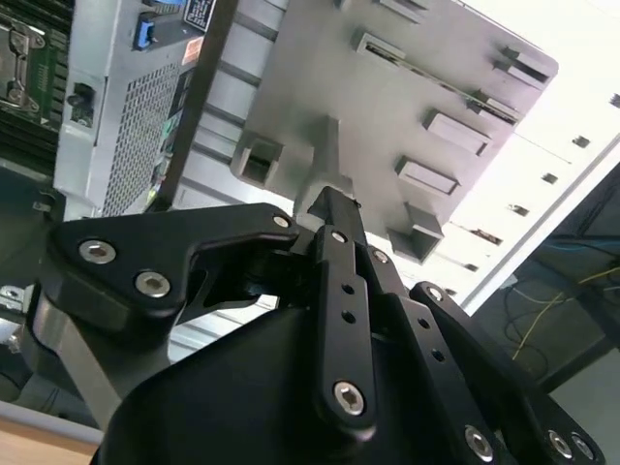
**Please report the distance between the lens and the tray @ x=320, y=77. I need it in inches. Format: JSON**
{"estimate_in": 12.4}

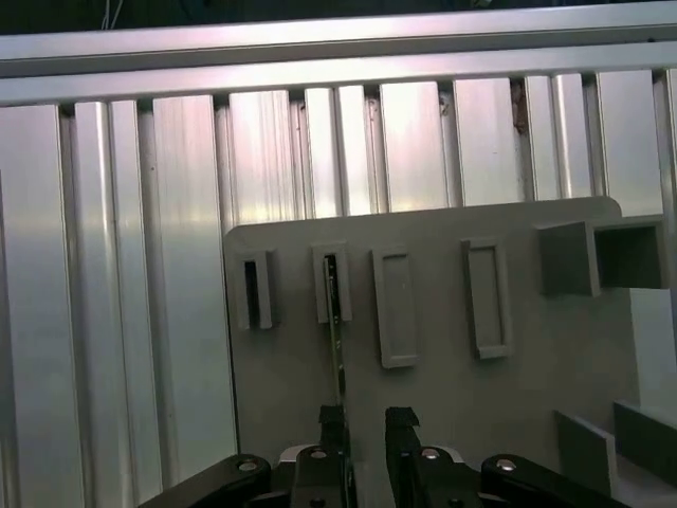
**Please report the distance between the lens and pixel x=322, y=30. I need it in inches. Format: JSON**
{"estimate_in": 8.7}

